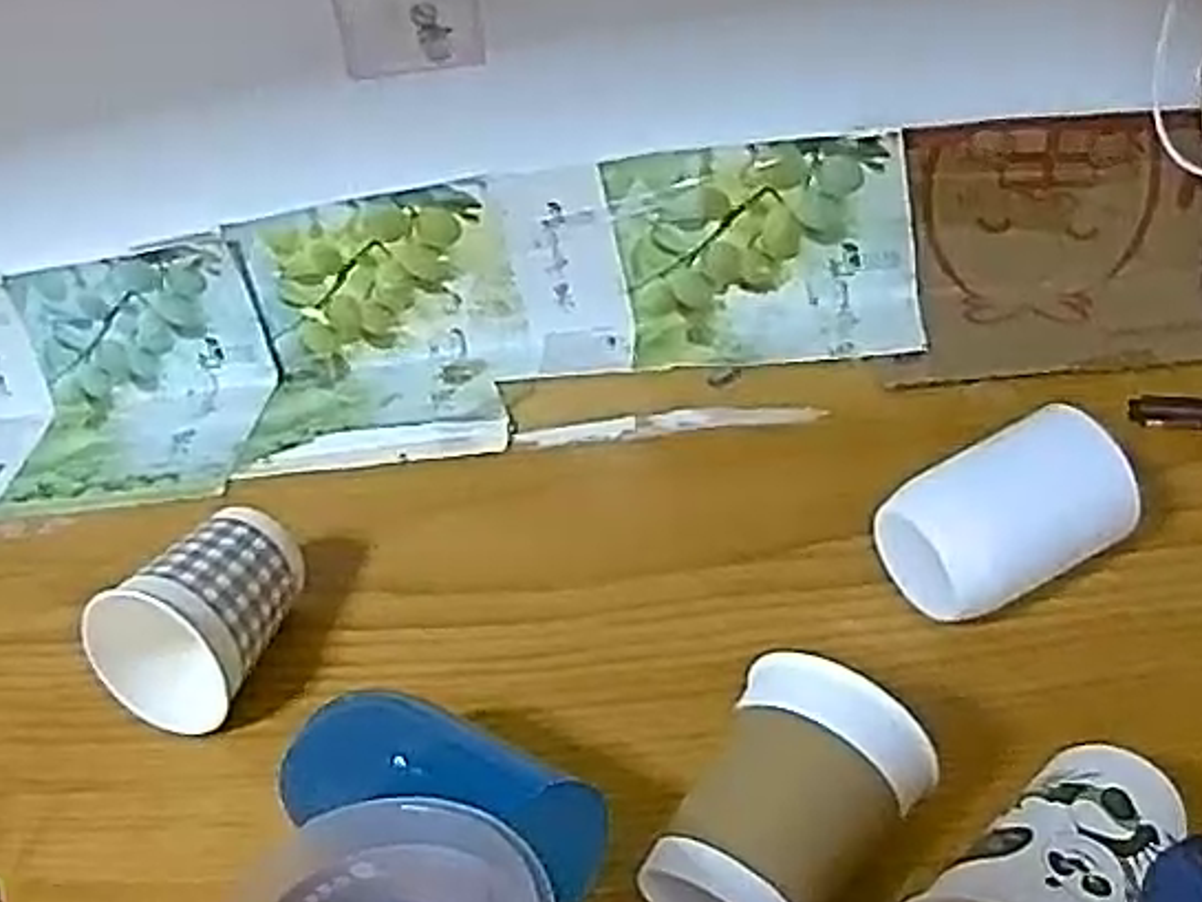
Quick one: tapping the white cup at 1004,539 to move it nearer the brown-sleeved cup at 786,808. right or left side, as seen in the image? right
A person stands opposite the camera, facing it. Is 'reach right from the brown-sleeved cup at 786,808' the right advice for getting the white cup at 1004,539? no
